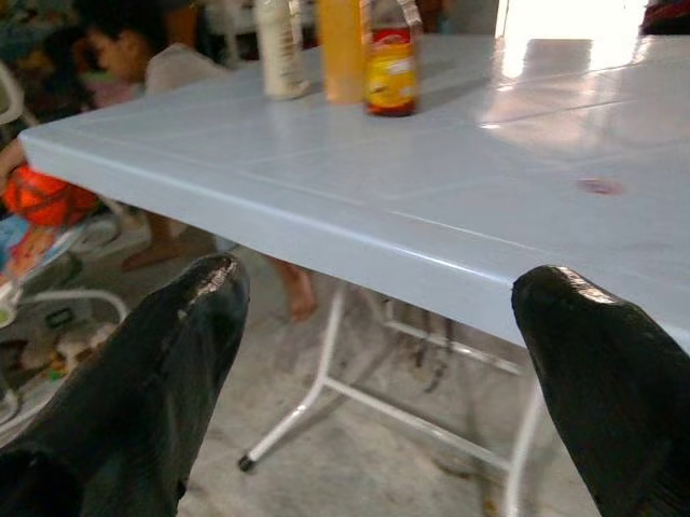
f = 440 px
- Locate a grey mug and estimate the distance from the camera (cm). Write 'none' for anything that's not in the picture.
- none
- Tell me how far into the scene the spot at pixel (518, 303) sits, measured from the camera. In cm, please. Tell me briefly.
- Approximately 9.9 centimetres.
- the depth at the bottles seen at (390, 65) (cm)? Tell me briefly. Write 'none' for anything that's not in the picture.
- 39.3 centimetres.
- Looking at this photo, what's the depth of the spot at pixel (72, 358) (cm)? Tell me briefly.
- The spot at pixel (72, 358) sits about 115.3 centimetres away.
